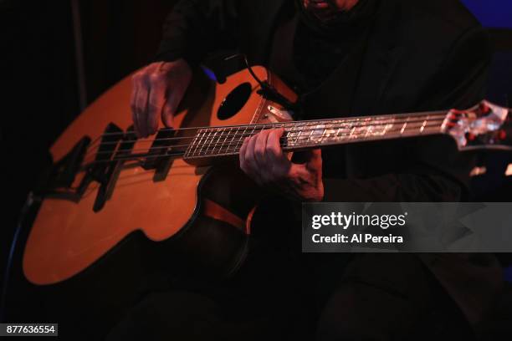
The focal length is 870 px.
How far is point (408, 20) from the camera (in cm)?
220.0
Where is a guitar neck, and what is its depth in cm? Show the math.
Pixel: (317, 134)
Endpoints: (189, 146), (442, 121)
Size in pixels = √((442 − 189)² + (146 − 121)²) = 254 px
Physical size ≈ 57.0 cm
Depth = focal length × physical size / size in pixels = 870 × 57.0 / 254 = 195.2 cm
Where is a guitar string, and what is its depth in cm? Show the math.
Pixel: (182, 152)
Endpoints: (82, 167), (436, 132)
Size in pixels = √((436 − 82)² + (167 − 132)²) = 356 px
Physical size ≈ 85.6 cm
Depth = focal length × physical size / size in pixels = 870 × 85.6 / 356 = 209.2 cm
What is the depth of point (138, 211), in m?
2.294
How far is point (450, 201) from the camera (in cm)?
207.8
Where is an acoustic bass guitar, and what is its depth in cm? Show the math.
Pixel: (197, 170)
Endpoints: (39, 211), (508, 110)
Size in pixels = √((508 − 39)² + (211 − 110)²) = 480 px
Physical size ≈ 125.5 cm
Depth = focal length × physical size / size in pixels = 870 × 125.5 / 480 = 227.5 cm
